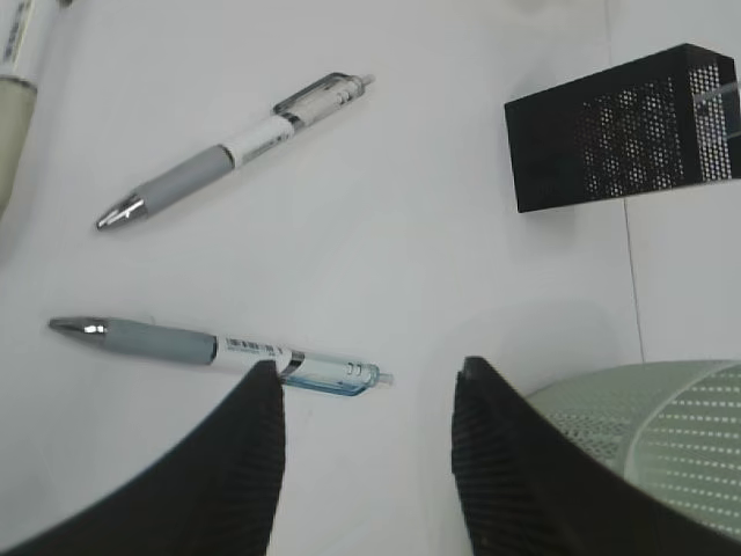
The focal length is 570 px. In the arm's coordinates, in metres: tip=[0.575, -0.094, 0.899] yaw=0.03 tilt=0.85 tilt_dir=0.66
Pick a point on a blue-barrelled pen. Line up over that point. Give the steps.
Blue-barrelled pen: pixel (214, 345)
Where the gripper would land: (149, 336)
Gap right in the image ≈ 0.024 m
Gap up in the image ≈ -0.006 m
Image right, in the arm's axes = (cos(yaw), sin(yaw)) = (cos(0.03), sin(0.03)) = (1.000, 0.030)
Image up, in the arm's axes = (-sin(yaw), cos(yaw)) = (-0.030, 1.000)
Move = gap right × image right + gap up × image up = 0.024 × (1.000, 0.030) + (-0.006) × (-0.030, 1.000) = (0.024, -0.005) m
Target = tip + move = (0.575, -0.094) + (0.024, -0.005) = (0.599, -0.099) m
Length of the move = √(0.024² + (-0.005)²) = 0.025 m
Lined up before the move (within 0.02 m)? 0.025 ≥ 0.02, so no
